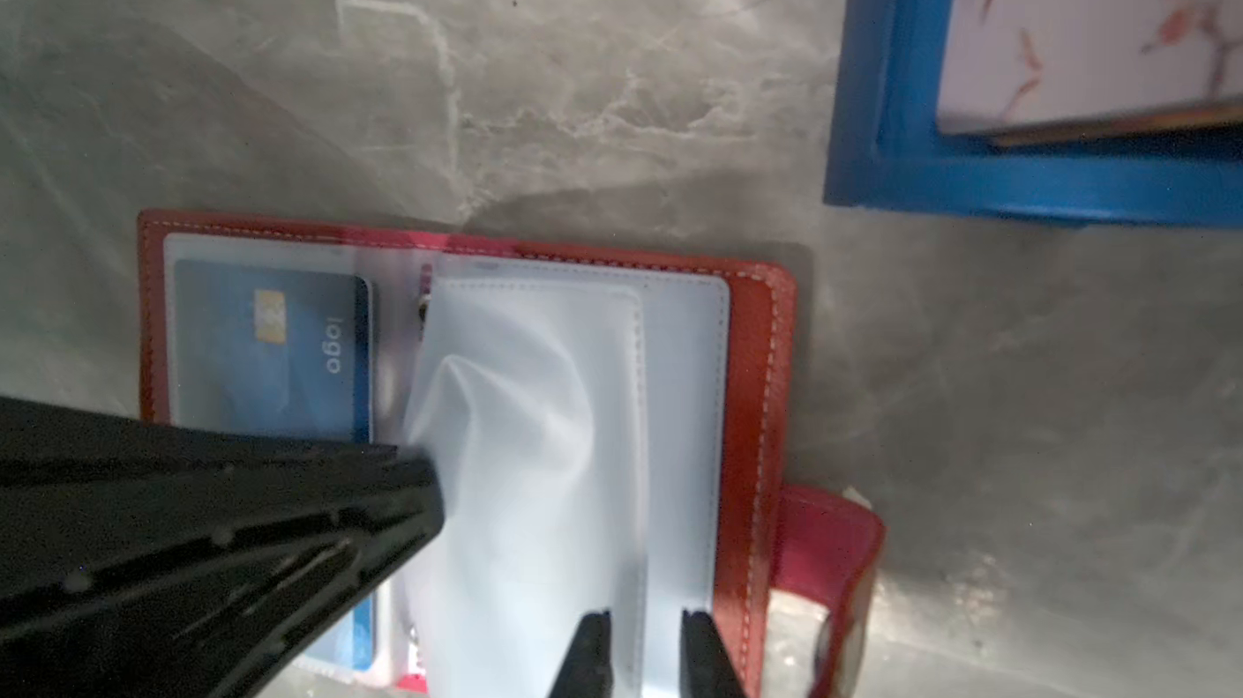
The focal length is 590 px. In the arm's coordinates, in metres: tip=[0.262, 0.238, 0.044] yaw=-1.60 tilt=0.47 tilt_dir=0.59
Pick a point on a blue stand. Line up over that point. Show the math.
Blue stand: pixel (1116, 187)
Where the gripper would land: (673, 554)
Offset right in the picture ~ 0.058 m
Offset up in the picture ~ 0.065 m
Picture right, in the arm's axes = (cos(yaw), sin(yaw)) = (cos(-1.60), sin(-1.60)) = (-0.029, -1.000)
Picture up, in the arm's axes = (-sin(yaw), cos(yaw)) = (1.000, -0.029)
Move = offset right * picture right + offset up * picture up = 0.058 * (-0.029, -1.000) + 0.065 * (1.000, -0.029) = (0.063, -0.060) m
New position = tip + move = (0.262, 0.238) + (0.063, -0.060) = (0.325, 0.178) m
Distance to move = sqrt(0.063**2 + (-0.060)**2) = 0.087 m
Lined up before moving (within 0.02 m)? 0.087 >= 0.02, so no
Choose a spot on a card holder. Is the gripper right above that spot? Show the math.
Card holder: pixel (798, 539)
Where the gripper would land: (673, 554)
Offset right in the picture ~ 0.025 m
Offset up in the picture ~ 0.005 m
Picture right, in the arm's axes = (cos(yaw), sin(yaw)) = (cos(-1.60), sin(-1.60)) = (-0.029, -1.000)
Picture up, in the arm's axes = (-sin(yaw), cos(yaw)) = (1.000, -0.029)
Move = offset right * picture right + offset up * picture up = 0.025 * (-0.029, -1.000) + 0.005 * (1.000, -0.029) = (0.004, -0.025) m
New position = tip + move = (0.262, 0.238) + (0.004, -0.025) = (0.266, 0.213) m
Distance to move = sqrt(0.004**2 + (-0.025)**2) = 0.025 m
Lined up (within 0.02 m)? 0.025 >= 0.02, so no
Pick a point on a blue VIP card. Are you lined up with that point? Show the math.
Blue VIP card: pixel (269, 330)
Where the gripper would land: (673, 554)
Offset right in the picture ~ -0.089 m
Offset up in the picture ~ 0.041 m
Picture right, in the arm's axes = (cos(yaw), sin(yaw)) = (cos(-1.60), sin(-1.60)) = (-0.029, -1.000)
Picture up, in the arm's axes = (-sin(yaw), cos(yaw)) = (1.000, -0.029)
Move = offset right * picture right + offset up * picture up = -0.089 * (-0.029, -1.000) + 0.041 * (1.000, -0.029) = (0.044, 0.088) m
New position = tip + move = (0.262, 0.238) + (0.044, 0.088) = (0.306, 0.326) m
Distance to move = sqrt(0.044**2 + 0.088**2) = 0.098 m
Lined up (within 0.02 m)? 0.098 >= 0.02, so no
